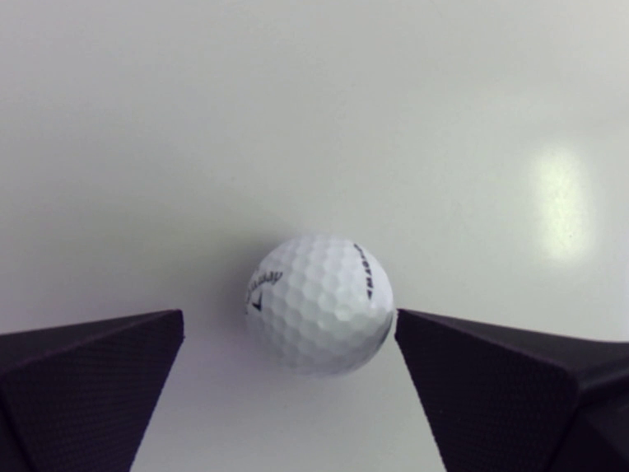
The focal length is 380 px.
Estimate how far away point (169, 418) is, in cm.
13.2
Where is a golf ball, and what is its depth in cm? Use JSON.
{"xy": [319, 304], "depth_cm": 9.5}
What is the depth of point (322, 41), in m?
0.132
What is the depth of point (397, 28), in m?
0.132
